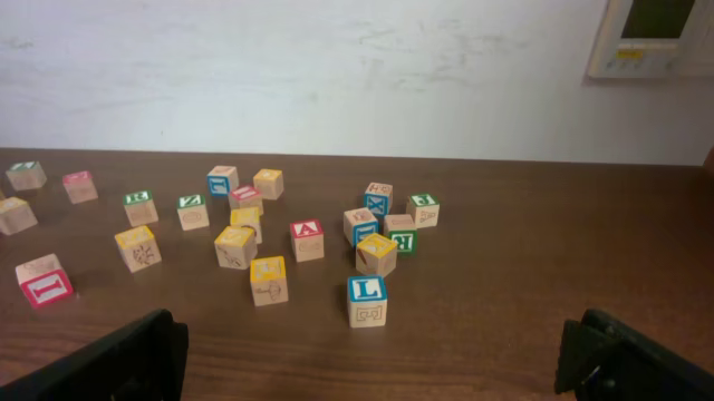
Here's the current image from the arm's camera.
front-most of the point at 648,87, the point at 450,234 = point at 450,234
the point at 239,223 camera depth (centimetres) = 38.7
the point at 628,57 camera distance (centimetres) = 52.2
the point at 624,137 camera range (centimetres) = 60.1
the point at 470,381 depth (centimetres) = 26.4
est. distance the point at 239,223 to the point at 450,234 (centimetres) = 24.1
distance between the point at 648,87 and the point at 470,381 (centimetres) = 56.6
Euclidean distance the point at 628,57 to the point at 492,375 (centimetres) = 51.7
